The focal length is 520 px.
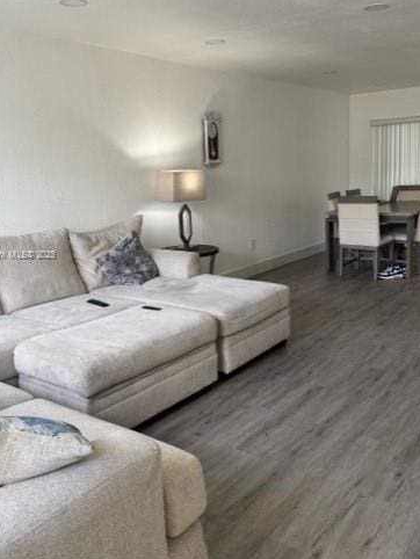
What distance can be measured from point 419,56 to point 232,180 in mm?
2352

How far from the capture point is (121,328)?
2949 millimetres

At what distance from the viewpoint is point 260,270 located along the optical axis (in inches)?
259

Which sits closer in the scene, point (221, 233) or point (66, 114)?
point (66, 114)

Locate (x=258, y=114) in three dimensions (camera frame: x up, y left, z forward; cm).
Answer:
(204, -59, 631)

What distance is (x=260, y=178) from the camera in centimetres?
647

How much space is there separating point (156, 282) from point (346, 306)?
198 centimetres

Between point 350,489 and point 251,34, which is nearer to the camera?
point 350,489

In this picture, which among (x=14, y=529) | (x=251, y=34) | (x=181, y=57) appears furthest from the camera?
(x=181, y=57)

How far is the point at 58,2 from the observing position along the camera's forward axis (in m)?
3.14

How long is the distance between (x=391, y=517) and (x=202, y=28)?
135 inches

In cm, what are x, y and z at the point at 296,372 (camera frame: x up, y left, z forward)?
(-62, -58, 352)

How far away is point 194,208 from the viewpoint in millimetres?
5530

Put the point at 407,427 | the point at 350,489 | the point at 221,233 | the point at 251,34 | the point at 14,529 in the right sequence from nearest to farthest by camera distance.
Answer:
the point at 14,529 → the point at 350,489 → the point at 407,427 → the point at 251,34 → the point at 221,233

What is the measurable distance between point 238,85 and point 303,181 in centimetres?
196

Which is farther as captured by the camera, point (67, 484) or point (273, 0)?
point (273, 0)

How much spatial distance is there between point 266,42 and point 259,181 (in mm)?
2215

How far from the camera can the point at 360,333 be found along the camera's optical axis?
13.9ft

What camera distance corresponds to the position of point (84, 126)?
428cm

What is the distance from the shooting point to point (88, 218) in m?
4.42

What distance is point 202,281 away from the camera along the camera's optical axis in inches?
159

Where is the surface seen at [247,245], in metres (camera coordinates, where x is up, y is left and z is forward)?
(0.42, -0.46, 6.36)

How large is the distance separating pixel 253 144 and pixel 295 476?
4.66 meters
